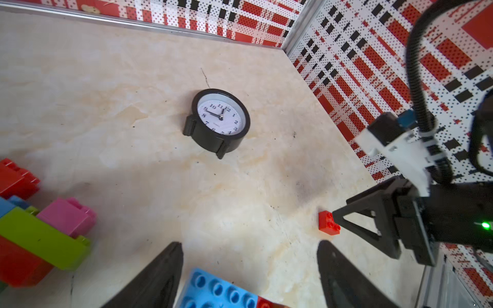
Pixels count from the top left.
Which direction in the camera image, left or right, would you advise sending the gripper so it ends up farther from the black clock?
right
If fog creeps into the image from the top edge, which of the blue block at (208,292) or the black clock is swallowed first?
the black clock
Would the black clock need a longer hook than the blue block at (208,292) to pull it in to the camera?
yes
